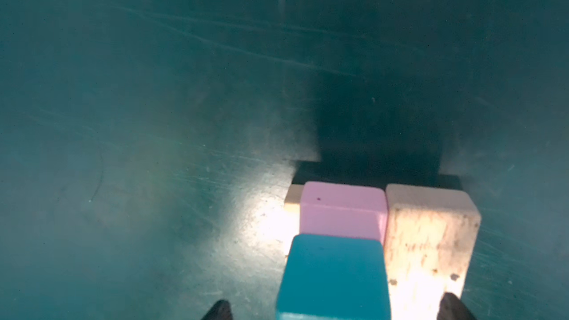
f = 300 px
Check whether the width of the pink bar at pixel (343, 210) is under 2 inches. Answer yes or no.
Yes
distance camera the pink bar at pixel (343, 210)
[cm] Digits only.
10
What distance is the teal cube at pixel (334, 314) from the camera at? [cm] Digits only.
7
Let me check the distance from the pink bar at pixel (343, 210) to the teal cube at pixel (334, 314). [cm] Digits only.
3
